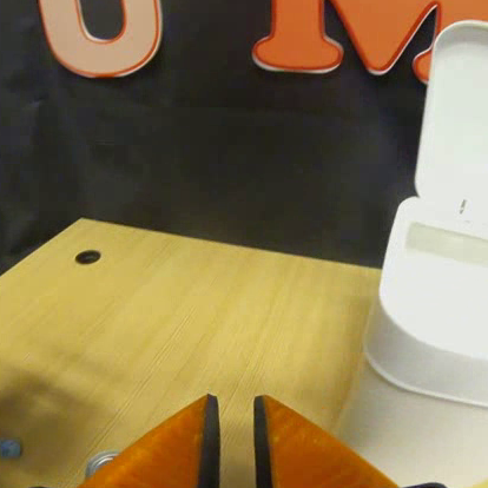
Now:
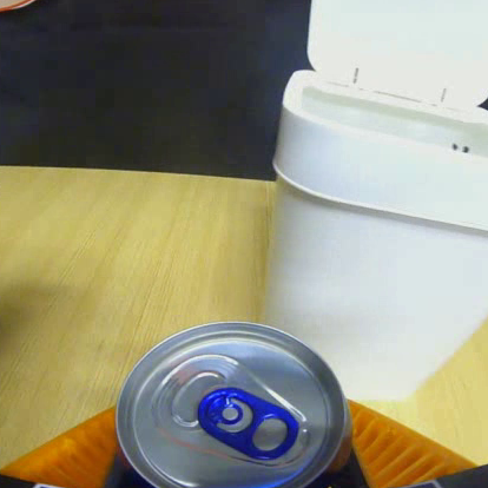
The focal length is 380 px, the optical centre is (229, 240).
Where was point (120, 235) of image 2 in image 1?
[218, 318]
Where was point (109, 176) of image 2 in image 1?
[213, 247]
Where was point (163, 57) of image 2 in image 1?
[269, 141]
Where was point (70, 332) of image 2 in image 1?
[159, 413]
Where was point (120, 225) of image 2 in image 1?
[219, 307]
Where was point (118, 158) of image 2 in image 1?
[223, 230]
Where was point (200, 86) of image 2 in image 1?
[307, 172]
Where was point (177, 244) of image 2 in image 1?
[270, 335]
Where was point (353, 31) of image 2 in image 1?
[460, 155]
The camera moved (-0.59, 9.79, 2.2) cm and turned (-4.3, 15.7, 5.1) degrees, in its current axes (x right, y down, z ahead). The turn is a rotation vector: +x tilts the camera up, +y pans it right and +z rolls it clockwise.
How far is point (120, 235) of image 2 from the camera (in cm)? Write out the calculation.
Match in image 1: (218, 318)
Lens distortion: too large to triangulate
Depth ≈ 47.5 cm
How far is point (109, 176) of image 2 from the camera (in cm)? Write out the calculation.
Match in image 1: (213, 247)
Lens distortion: too large to triangulate
Depth ≈ 60.8 cm
